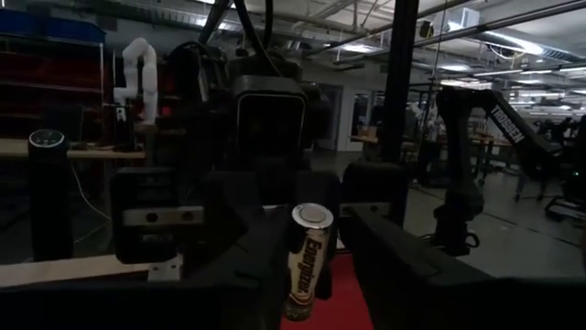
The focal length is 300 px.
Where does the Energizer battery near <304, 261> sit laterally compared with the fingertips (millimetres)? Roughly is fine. 7 to the left
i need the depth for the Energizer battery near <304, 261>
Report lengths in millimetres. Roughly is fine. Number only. 100
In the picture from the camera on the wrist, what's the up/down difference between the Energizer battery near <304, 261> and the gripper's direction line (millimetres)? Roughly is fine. 8 down
